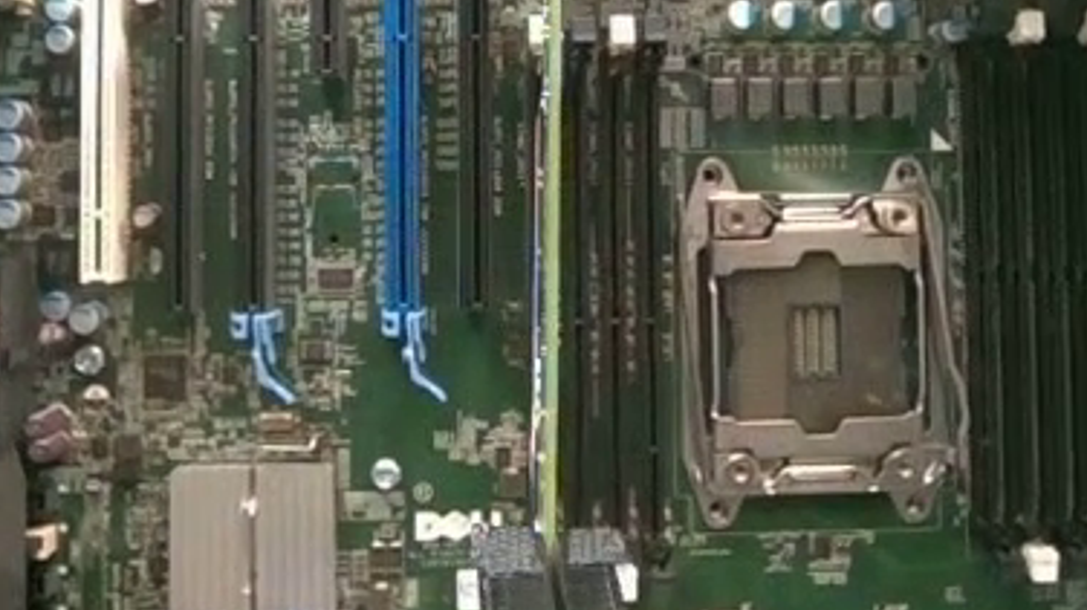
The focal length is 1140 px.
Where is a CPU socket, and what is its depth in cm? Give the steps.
Position in the image: (813, 394)
Edge pixels: (819, 195), (819, 492)
Size in the image = 492 - 195 = 297 px
True size ≈ 8.3 cm
Distance from the camera = focal length · true size / size in the image = 1140 · 8.3 / 297 = 31.9 cm
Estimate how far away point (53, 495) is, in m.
0.313
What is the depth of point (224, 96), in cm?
32.3
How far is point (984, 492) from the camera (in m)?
0.320
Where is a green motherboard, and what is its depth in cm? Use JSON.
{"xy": [614, 39], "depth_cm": 30.8}
